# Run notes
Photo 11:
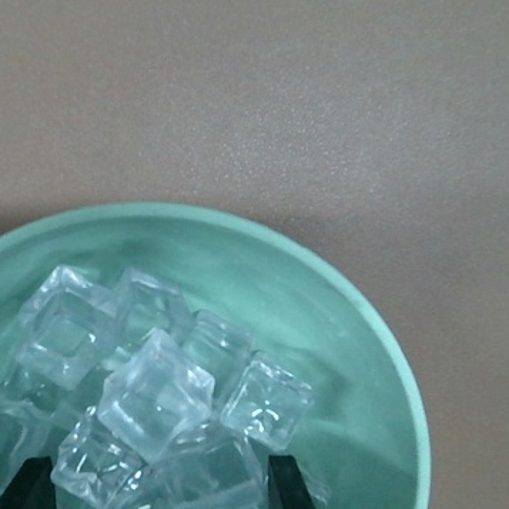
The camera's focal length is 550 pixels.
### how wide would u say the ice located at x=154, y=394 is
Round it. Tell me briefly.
Side to side, the width of the ice located at x=154, y=394 is about 3cm.

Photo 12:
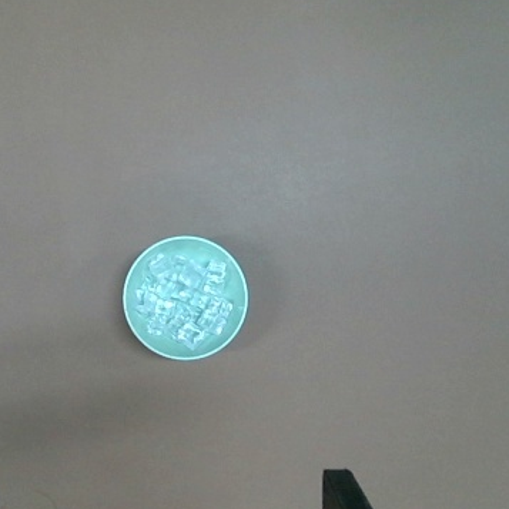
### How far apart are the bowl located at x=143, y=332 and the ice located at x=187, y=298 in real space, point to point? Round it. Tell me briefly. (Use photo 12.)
Between the bowl located at x=143, y=332 and the ice located at x=187, y=298, the distance is 6cm.

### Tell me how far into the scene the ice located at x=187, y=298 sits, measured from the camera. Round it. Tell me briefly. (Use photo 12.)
The ice located at x=187, y=298 appears at a camera distance of 62cm.

